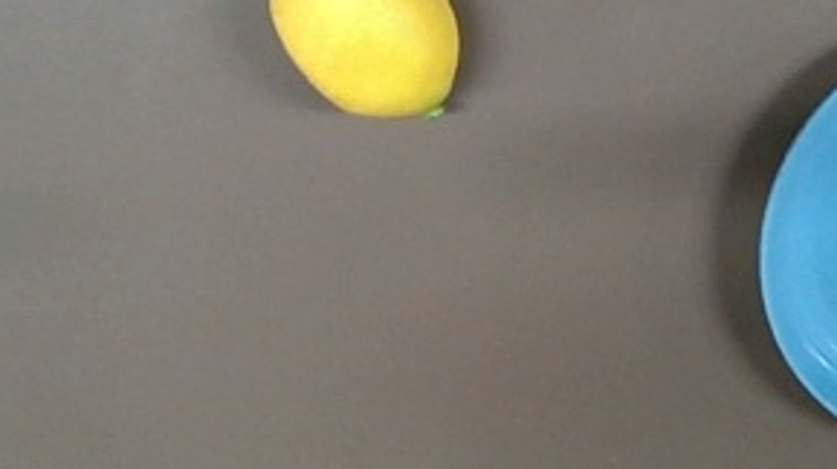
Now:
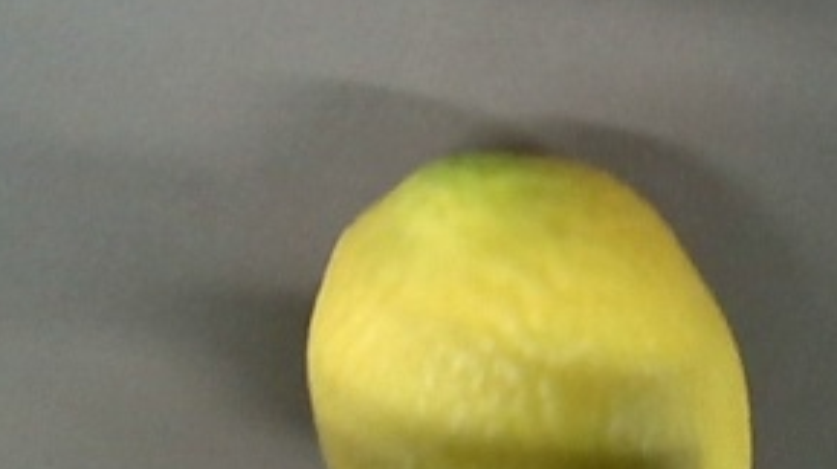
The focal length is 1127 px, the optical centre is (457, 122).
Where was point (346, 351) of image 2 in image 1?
out of view
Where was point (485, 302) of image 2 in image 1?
out of view
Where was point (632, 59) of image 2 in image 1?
out of view
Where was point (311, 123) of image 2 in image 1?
out of view
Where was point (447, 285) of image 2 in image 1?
out of view
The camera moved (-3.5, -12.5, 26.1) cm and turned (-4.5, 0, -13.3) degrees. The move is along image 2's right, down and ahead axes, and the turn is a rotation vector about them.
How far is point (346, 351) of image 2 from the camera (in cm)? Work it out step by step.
Same point in image 1: out of view, so can't triangulate
Estimated depth ~ 15.6 cm
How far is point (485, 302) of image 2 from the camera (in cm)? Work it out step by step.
Same point in image 1: out of view, so can't triangulate
Estimated depth ~ 14.7 cm
